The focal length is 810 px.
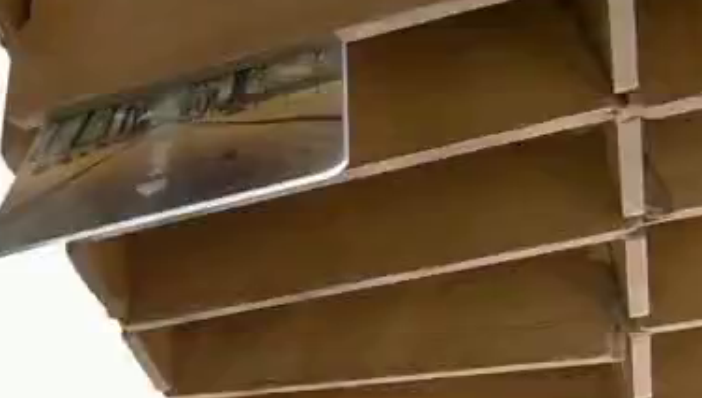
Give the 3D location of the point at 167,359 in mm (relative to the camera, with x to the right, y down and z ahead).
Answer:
(-43, 38, 184)

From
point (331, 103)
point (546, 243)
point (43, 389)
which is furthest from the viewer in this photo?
point (43, 389)

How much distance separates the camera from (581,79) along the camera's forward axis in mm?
145

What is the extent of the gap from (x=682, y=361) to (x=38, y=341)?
346mm

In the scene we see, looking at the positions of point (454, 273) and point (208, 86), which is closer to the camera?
point (208, 86)

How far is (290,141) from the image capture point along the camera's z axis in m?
0.11

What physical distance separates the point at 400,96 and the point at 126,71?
0.05m

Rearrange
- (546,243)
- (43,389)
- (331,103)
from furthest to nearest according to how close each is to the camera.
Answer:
1. (43,389)
2. (546,243)
3. (331,103)

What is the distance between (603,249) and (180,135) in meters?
0.10

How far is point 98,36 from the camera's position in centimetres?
14.1

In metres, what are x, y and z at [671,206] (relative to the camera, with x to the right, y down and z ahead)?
(0.055, 0.002, 0.155)

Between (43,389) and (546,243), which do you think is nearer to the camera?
(546,243)

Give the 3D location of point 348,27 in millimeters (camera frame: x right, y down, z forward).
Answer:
(-1, -26, 129)

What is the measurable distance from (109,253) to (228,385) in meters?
0.04

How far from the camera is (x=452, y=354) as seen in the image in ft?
0.58

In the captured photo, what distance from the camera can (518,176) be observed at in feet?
0.54

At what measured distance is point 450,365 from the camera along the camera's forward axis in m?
0.17

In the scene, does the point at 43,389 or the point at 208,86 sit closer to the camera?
the point at 208,86

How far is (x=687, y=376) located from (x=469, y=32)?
0.11 metres

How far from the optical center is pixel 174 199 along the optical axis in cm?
10.4

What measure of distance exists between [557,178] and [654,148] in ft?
0.06

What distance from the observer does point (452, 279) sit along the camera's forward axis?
18.6 centimetres

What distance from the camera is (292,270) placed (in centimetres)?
16.6
